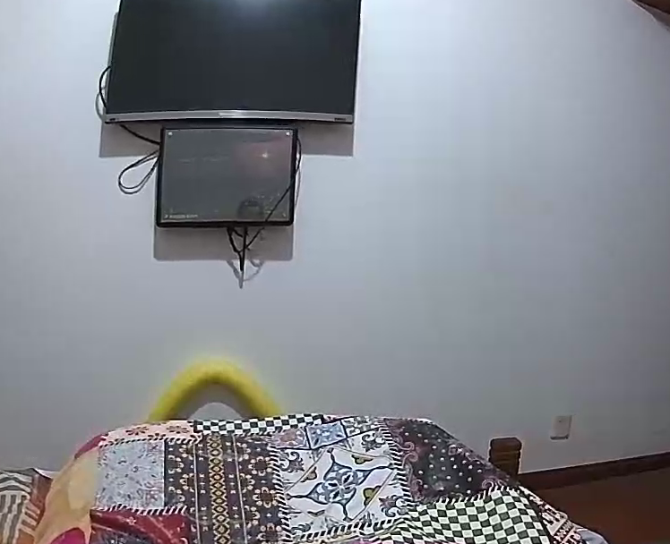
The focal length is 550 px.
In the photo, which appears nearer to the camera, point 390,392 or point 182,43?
point 182,43

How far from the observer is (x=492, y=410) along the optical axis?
1852mm

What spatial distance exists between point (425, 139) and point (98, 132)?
1.003 metres

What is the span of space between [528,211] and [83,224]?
4.707ft

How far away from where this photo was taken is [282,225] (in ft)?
5.273

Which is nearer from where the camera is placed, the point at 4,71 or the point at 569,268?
the point at 4,71

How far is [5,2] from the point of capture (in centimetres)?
141.7

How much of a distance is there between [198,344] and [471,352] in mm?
899

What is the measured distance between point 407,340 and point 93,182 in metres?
1.107

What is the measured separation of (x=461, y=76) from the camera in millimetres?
1729

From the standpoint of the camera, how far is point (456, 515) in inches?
28.51

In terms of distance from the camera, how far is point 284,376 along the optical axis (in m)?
1.688

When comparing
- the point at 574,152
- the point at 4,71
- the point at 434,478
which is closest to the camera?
the point at 434,478

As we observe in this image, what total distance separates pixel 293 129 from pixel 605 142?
3.781 ft

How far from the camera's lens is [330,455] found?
0.901 meters

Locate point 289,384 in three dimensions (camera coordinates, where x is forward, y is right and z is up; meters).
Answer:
(1.693, -0.143, -0.346)

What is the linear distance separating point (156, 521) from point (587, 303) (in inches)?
66.92

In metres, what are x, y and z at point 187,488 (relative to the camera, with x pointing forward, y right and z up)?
(0.798, -0.239, -0.330)

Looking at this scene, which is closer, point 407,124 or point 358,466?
point 358,466

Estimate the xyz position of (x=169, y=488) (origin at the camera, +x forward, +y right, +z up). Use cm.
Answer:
(78.7, -26.6, -32.6)

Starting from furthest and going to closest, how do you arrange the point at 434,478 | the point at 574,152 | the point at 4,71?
the point at 574,152 > the point at 4,71 > the point at 434,478

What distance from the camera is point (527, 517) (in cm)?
68.8

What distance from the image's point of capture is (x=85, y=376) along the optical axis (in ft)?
5.110
